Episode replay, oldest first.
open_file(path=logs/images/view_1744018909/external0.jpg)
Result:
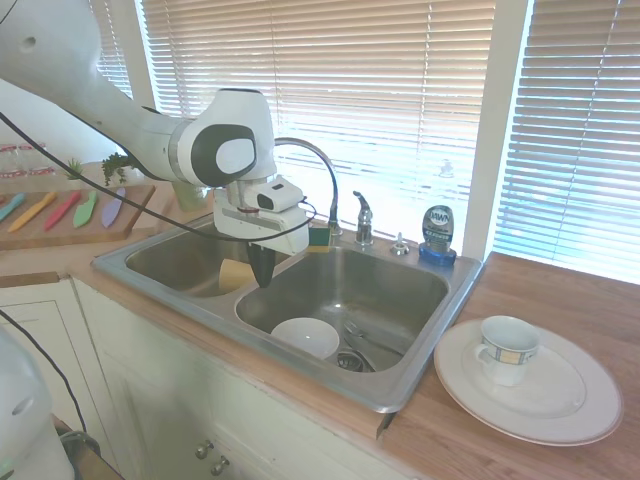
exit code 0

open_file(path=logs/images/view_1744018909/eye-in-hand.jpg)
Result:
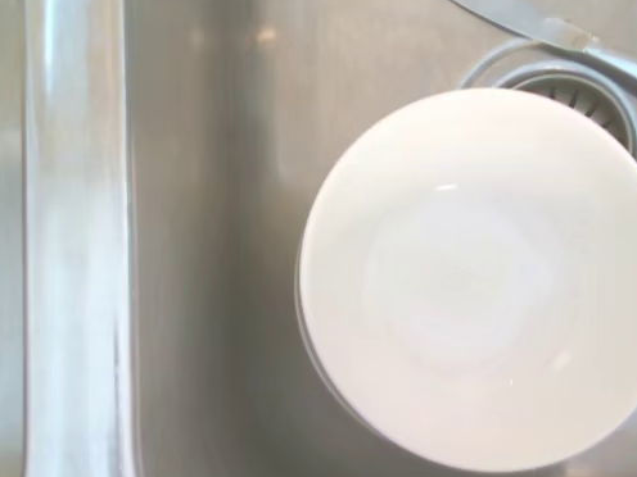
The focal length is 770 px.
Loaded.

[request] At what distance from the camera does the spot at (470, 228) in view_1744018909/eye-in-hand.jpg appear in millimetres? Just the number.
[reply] 336
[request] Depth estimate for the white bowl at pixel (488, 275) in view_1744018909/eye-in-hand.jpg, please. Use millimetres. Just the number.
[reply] 337
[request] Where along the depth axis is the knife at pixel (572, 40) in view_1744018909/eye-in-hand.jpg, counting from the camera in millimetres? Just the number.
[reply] 414
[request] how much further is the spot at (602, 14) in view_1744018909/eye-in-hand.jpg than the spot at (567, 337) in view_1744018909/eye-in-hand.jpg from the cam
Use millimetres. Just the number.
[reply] 89
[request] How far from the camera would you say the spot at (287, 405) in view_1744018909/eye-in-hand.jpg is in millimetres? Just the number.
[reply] 401
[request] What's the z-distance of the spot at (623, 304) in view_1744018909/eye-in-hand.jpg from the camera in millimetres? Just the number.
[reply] 318
